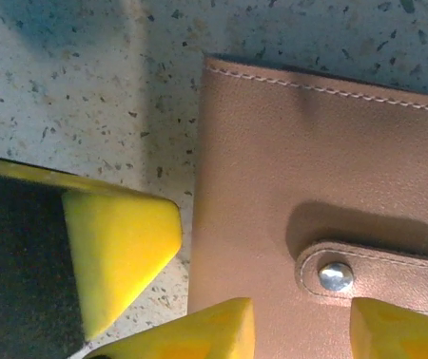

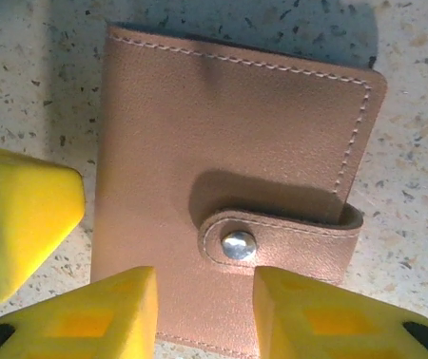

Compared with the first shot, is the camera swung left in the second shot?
no

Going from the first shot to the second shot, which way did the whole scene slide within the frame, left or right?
left

